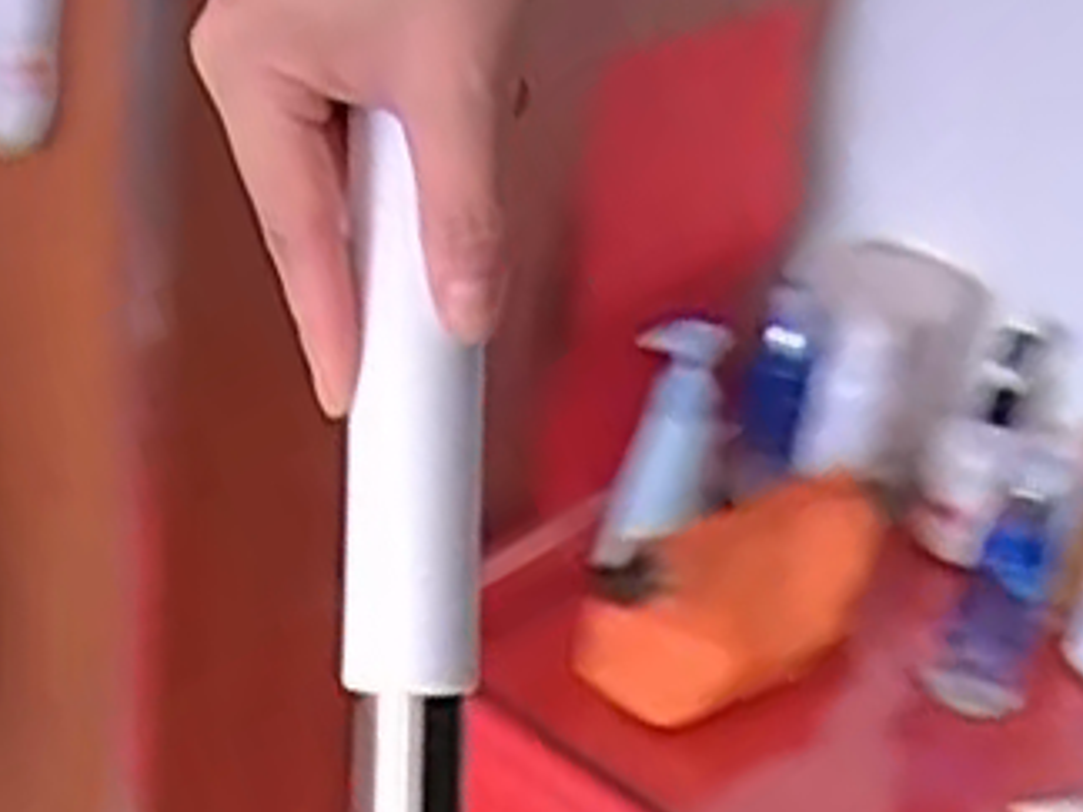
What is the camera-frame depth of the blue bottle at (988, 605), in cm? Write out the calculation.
Edges: (1051, 505), (949, 710)
Physical span parallel to the image plane ≈ 13.0 cm
Apparent span = √((1051 − 949)² + (710 − 505)²) = 229 px
Focal length ≈ 1950 px
Depth = focal length × physical span / apparent span = 1950 × 13.0 / 229 = 110.7 cm
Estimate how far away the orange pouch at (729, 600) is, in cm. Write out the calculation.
Edges: (574, 673), (886, 528)
Physical span parallel to the image plane ≈ 19.4 cm
Apparent span = √((886 − 574)² + (673 − 528)²) = 344 px
Depth = focal length × physical span / apparent span = 1950 × 19.4 / 344 = 110.0 cm
